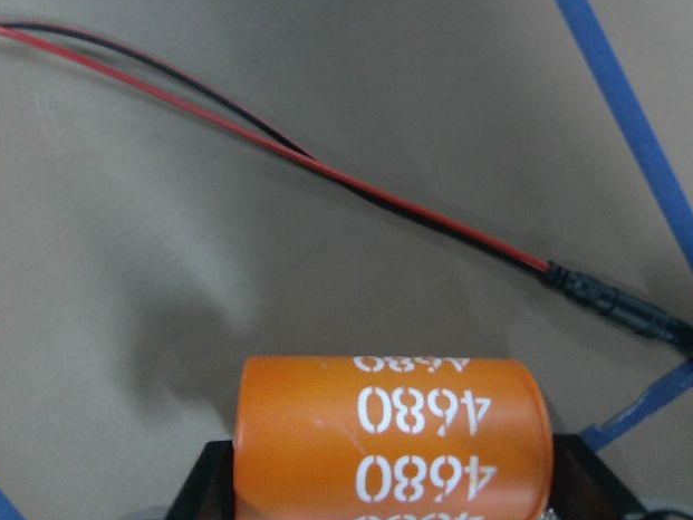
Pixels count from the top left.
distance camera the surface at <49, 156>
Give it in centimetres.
15.4 centimeters
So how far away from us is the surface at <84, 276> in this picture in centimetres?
15.9 centimeters
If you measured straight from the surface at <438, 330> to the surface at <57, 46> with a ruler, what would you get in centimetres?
14.6 centimeters
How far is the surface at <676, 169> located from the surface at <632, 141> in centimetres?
1.9 centimeters
